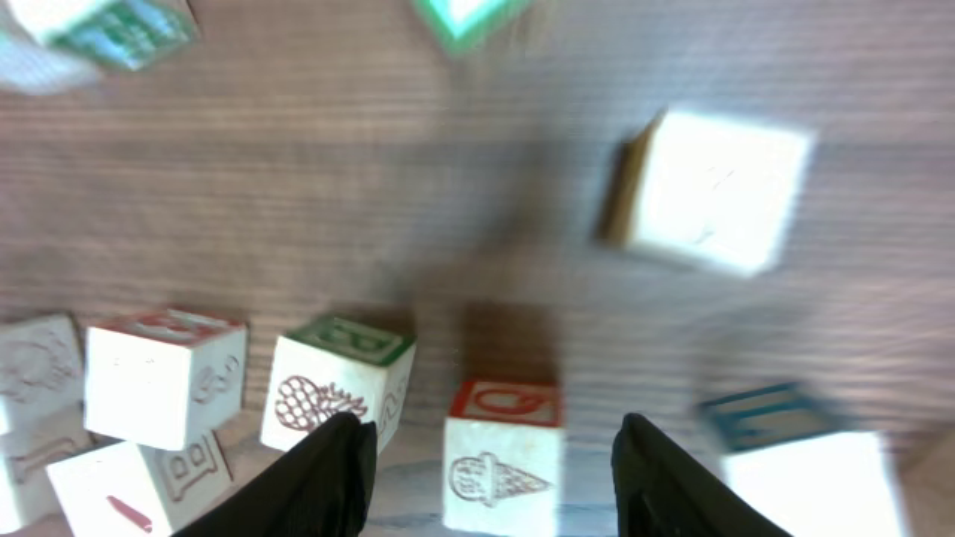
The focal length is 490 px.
Question: Compared with the jaws, is the pale wooden cube near column 167, row 352 on the left or the right? Reply in plain English.
Answer: Left for the pale wooden cube near column 167, row 352.

Question: Along the gripper's pointing direction, how far is the fingertip plane from the pale wooden cube near column 167, row 352? Give it in millimetres. Reply in plain English.
Answer: Roughly 40 mm.

